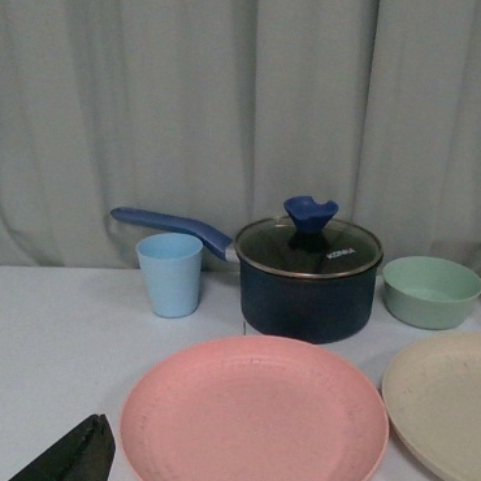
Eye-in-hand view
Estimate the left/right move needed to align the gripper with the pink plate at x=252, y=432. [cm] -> Left by 1.9 cm
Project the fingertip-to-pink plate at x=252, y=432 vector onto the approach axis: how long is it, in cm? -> Approximately 27.0 cm
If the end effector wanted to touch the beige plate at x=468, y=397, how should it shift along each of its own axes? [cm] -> Right by 18.9 cm, down by 25.5 cm, forward by 31.5 cm
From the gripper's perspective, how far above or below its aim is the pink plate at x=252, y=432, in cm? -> Down by 25.7 cm
